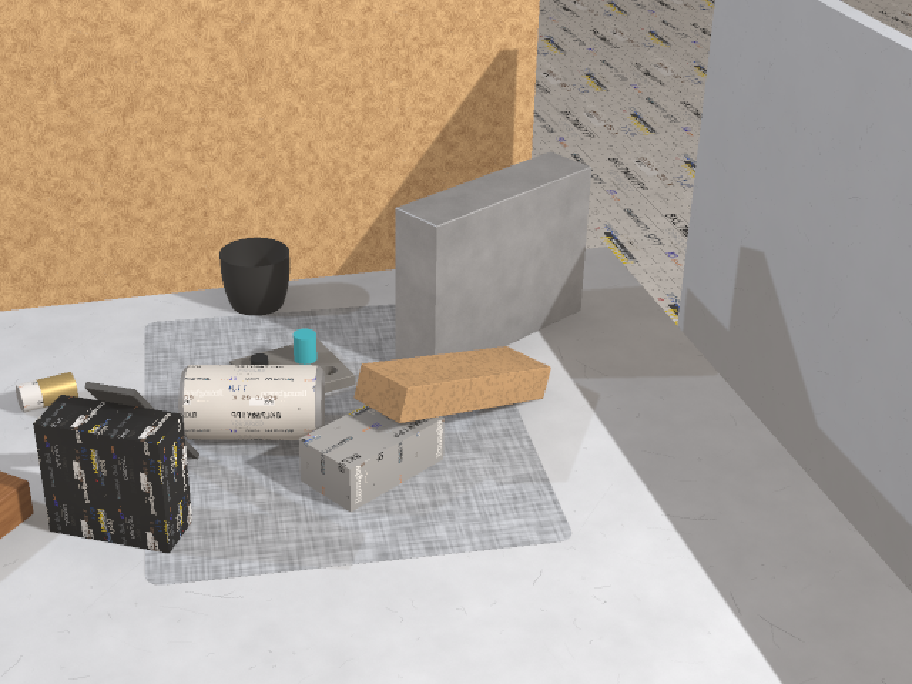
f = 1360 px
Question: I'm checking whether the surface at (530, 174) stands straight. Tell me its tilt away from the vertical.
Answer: 90°.

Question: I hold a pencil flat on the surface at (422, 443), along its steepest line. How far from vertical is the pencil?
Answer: 0°.

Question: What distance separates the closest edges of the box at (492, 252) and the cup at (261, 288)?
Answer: 15.1 centimetres.

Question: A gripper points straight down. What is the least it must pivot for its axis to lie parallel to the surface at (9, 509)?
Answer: 0°.

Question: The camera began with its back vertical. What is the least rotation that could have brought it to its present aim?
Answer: 29°.

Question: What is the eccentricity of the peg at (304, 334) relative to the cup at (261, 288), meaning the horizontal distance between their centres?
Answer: 14.7 centimetres.

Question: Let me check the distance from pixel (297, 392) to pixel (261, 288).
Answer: 24.5 centimetres.

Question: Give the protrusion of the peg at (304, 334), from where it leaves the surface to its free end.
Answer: 2.7 centimetres.

